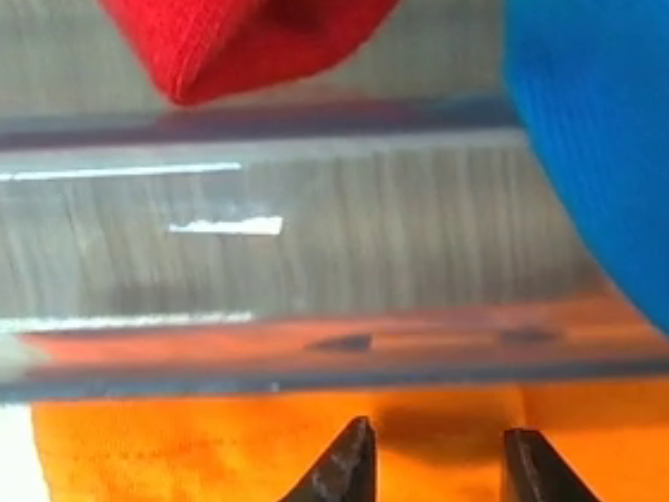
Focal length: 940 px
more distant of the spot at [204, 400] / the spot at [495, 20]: the spot at [204, 400]
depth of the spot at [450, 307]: 152 mm
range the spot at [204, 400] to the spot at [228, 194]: 35 mm
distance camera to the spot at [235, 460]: 163 mm
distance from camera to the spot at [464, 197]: 147 mm
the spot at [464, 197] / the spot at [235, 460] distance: 60 mm
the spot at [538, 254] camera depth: 148 mm
